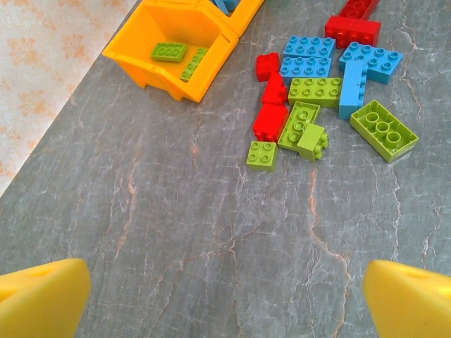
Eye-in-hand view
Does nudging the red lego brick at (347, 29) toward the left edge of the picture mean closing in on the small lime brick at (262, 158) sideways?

yes

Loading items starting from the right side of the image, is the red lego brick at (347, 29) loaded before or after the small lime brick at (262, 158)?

before

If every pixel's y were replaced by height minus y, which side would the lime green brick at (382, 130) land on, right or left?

right

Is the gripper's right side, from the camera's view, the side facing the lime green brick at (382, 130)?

yes

